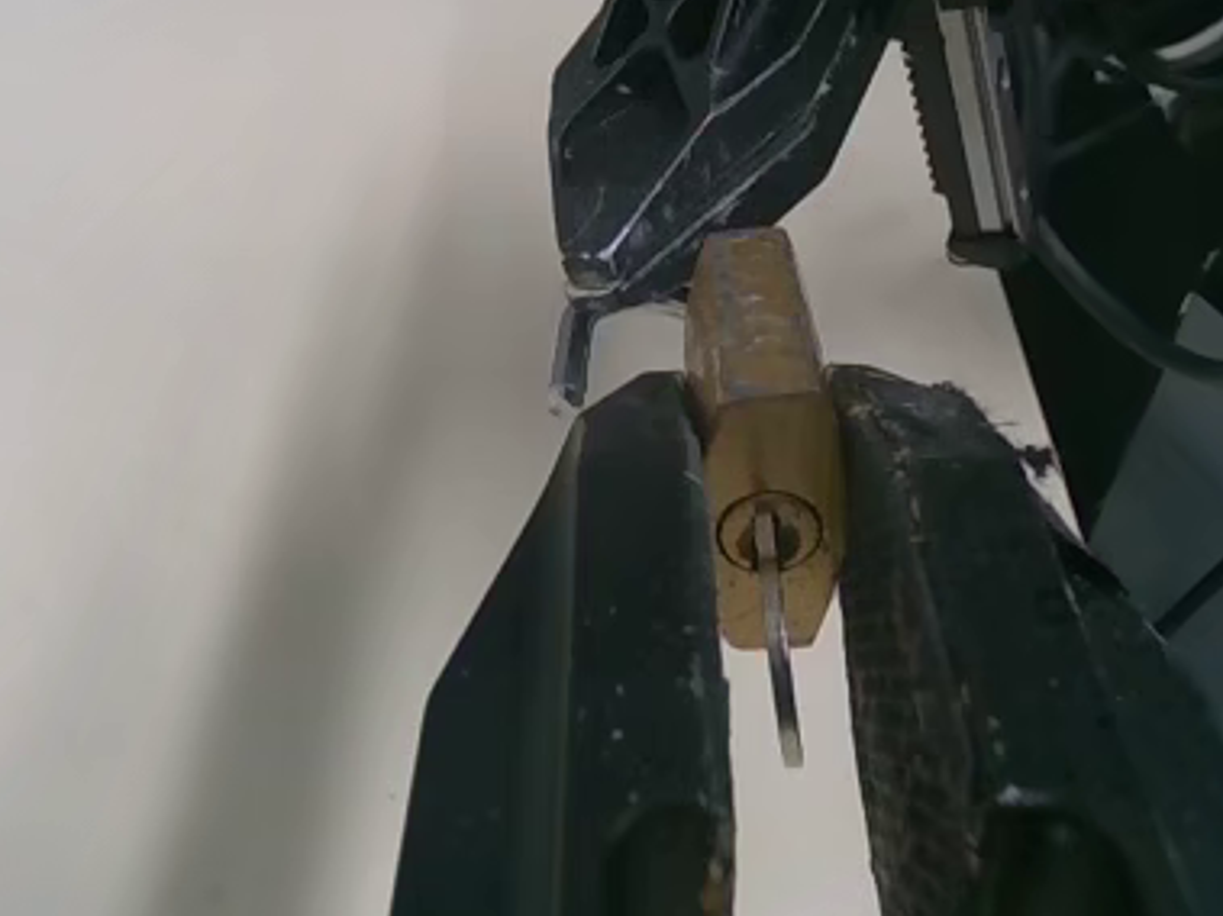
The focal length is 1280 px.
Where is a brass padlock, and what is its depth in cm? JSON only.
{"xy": [763, 437], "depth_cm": 9.3}
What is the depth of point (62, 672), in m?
0.247
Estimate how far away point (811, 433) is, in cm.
9.3
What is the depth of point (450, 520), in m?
0.300
